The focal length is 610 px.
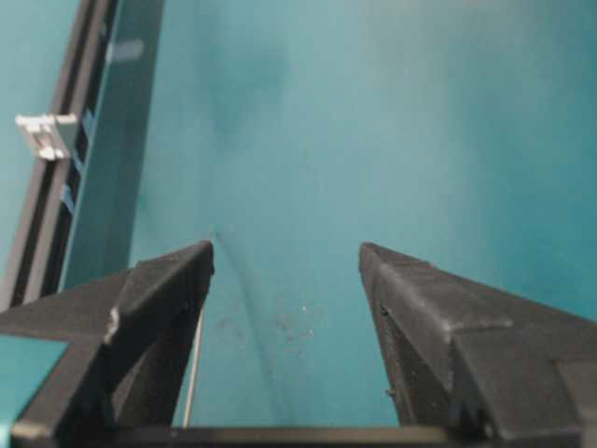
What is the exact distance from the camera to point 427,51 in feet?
1.434

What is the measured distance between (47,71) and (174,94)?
0.309ft

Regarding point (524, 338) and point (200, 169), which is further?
point (200, 169)

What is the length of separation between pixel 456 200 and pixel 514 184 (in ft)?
0.126

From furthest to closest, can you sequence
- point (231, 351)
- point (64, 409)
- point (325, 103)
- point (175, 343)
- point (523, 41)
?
point (523, 41) > point (325, 103) > point (231, 351) > point (175, 343) > point (64, 409)

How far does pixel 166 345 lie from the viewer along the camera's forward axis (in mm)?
128

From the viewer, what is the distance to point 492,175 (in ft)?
1.218

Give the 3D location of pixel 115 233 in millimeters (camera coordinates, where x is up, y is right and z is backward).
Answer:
(-1, -102, -346)

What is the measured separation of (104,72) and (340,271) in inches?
8.88

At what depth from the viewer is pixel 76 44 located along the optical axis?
0.384 meters

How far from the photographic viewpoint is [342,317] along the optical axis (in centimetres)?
31.7

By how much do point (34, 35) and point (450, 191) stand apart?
31.8 centimetres

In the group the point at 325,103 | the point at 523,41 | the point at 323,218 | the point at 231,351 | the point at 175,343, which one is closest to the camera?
the point at 175,343

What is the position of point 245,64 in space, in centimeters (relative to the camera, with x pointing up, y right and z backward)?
(11.9, -3.5, -42.8)

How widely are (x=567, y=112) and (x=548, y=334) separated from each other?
356mm

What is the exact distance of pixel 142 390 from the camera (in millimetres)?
121

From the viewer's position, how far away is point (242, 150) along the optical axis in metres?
0.383

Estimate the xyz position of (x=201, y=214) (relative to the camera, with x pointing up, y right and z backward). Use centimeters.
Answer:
(1.1, -5.4, -35.5)

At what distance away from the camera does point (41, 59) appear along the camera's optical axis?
0.429m

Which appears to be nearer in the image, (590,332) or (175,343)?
(590,332)

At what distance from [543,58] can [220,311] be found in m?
0.295

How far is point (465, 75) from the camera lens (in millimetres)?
423
